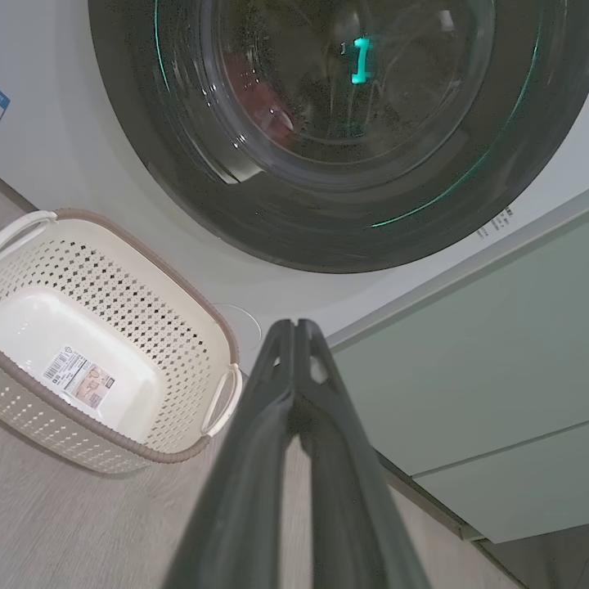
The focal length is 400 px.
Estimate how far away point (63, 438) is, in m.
0.418
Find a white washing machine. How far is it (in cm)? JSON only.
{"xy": [330, 146], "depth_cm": 48.2}
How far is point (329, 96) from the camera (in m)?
0.456
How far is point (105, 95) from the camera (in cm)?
46.4
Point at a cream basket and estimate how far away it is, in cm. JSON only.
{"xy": [91, 344], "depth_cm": 56.6}
